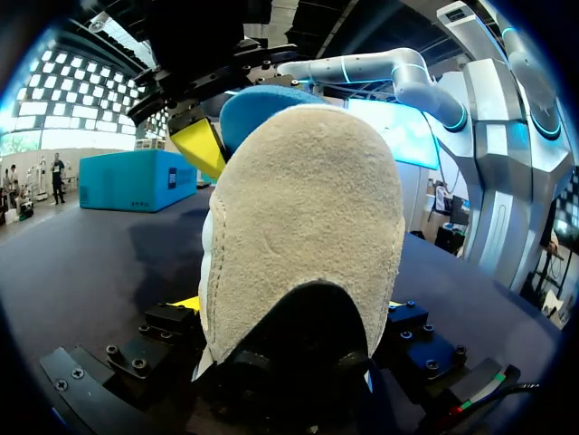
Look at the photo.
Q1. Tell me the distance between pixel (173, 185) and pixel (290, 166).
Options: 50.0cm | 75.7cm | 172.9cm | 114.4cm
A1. 50.0cm

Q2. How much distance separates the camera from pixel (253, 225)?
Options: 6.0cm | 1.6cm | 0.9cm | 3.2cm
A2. 6.0cm

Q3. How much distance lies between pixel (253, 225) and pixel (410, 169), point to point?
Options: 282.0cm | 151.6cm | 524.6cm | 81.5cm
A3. 282.0cm

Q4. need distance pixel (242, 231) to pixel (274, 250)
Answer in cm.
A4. 1.2cm

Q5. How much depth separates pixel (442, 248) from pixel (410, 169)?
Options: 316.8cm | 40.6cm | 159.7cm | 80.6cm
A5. 40.6cm

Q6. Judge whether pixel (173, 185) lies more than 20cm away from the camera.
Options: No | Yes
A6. Yes

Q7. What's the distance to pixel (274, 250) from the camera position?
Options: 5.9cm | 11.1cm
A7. 5.9cm

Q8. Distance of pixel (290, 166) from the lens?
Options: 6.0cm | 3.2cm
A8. 6.0cm

